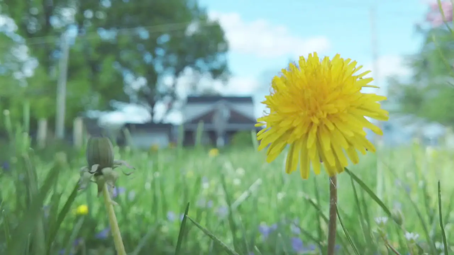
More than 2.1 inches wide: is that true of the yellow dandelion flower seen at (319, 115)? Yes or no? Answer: no
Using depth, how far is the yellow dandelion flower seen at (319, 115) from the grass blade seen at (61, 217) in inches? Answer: 4 inches
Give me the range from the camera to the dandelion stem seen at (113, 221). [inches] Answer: 7 inches
